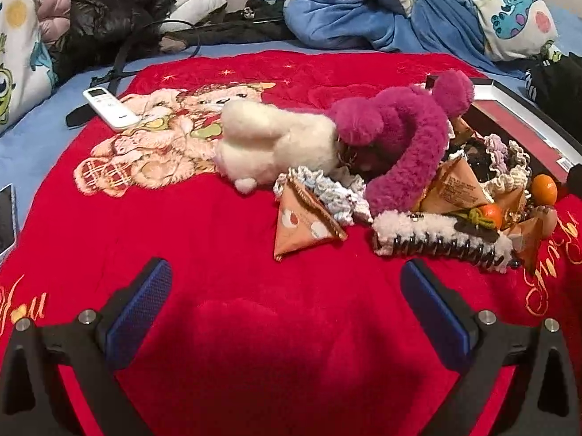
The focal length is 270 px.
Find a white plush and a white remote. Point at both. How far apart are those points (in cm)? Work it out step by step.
White plush: pixel (276, 141), depth: about 20.1 cm
White remote: pixel (110, 108), depth: about 36.4 cm
Gap across the image: about 29.2 cm
Depth gap = 36.4 - 20.1 = 16.3 cm
Straight-line distance = sqrt(gap across the image^2 + depth gap^2) = sqrt(29.2^2 + 16.3^2) = 33.4 cm
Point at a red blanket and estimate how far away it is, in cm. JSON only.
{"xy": [205, 229], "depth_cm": 20.2}
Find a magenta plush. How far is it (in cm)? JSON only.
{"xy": [400, 136], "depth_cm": 19.7}
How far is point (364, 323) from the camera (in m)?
0.147
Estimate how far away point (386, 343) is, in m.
0.136
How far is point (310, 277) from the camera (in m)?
0.173
